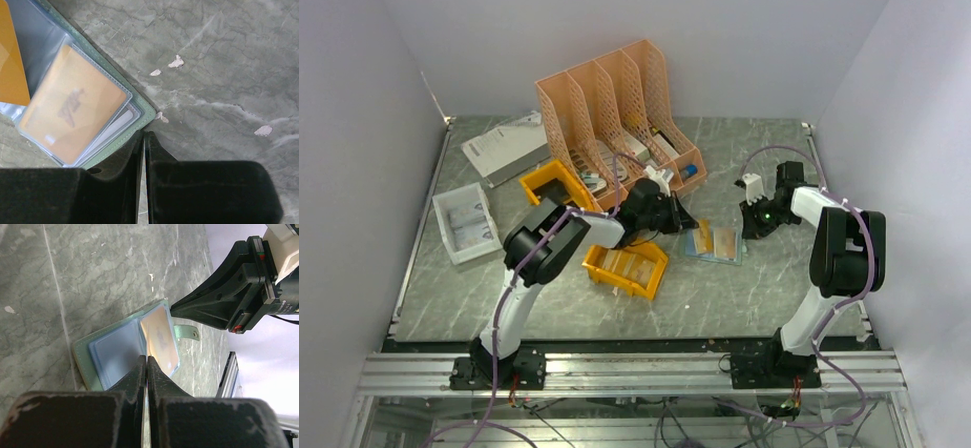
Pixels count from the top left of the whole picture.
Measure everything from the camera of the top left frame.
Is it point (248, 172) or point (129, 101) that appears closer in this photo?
point (248, 172)

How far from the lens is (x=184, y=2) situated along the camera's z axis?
115 millimetres

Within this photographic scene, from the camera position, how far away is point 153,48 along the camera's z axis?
128 millimetres

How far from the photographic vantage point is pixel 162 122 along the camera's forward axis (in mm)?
146

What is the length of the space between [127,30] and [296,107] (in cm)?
12.2

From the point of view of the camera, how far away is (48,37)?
0.134 m

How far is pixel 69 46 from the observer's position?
0.132 meters

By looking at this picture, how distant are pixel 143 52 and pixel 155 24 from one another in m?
0.019

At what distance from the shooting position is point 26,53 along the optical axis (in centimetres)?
13.8

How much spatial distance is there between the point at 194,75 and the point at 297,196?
125mm

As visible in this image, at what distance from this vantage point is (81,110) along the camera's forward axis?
0.472 ft

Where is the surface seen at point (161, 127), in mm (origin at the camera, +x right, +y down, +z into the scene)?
(9, 12, 148)

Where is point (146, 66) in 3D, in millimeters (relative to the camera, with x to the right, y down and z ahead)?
(-2, -31, 133)

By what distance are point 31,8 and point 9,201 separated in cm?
14.2

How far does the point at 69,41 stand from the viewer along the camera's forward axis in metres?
0.132

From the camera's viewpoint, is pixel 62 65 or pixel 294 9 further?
pixel 62 65
